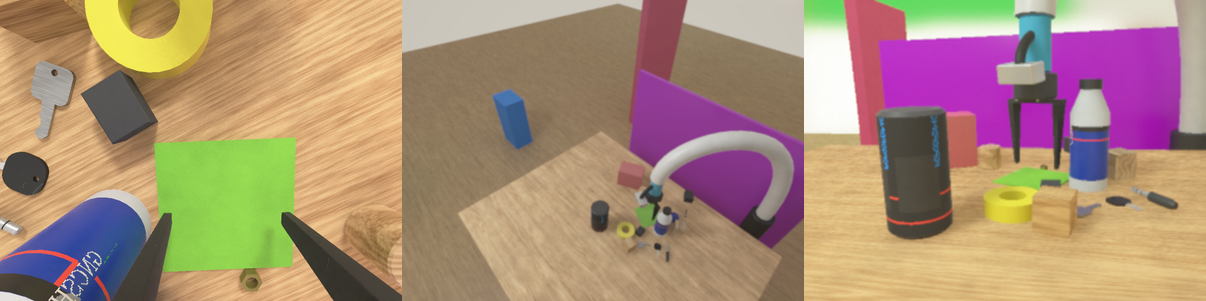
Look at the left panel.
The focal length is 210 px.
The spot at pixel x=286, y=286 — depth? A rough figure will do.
16 cm
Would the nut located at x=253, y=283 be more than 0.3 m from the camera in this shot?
No
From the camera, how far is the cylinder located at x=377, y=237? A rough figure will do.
12 cm
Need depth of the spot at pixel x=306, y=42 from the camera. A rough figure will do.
13 cm
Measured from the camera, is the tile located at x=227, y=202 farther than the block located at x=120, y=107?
Yes
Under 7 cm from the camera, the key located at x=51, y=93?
No
